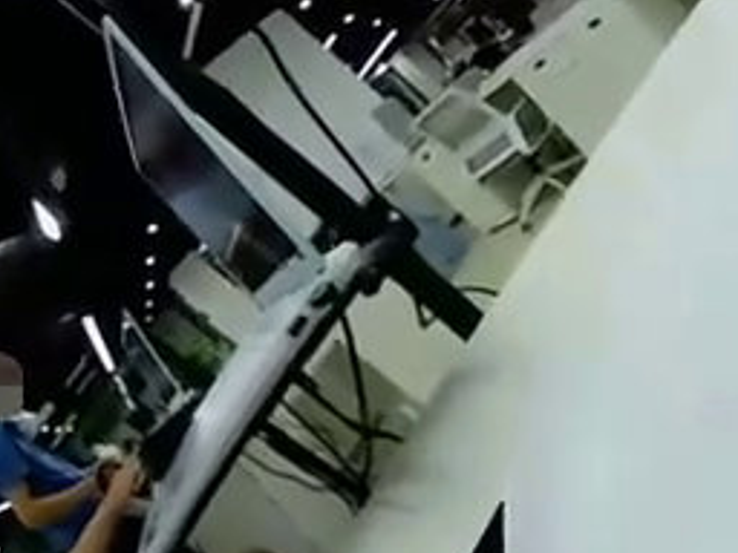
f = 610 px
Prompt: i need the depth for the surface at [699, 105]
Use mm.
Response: ~472mm

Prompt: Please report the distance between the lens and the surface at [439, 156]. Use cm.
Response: ~342.6cm

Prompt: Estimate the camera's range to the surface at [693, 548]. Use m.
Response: ~0.162m

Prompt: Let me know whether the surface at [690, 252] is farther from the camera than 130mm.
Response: Yes

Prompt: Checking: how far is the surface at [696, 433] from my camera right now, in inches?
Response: ~8.0in

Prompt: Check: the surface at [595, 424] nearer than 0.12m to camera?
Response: No

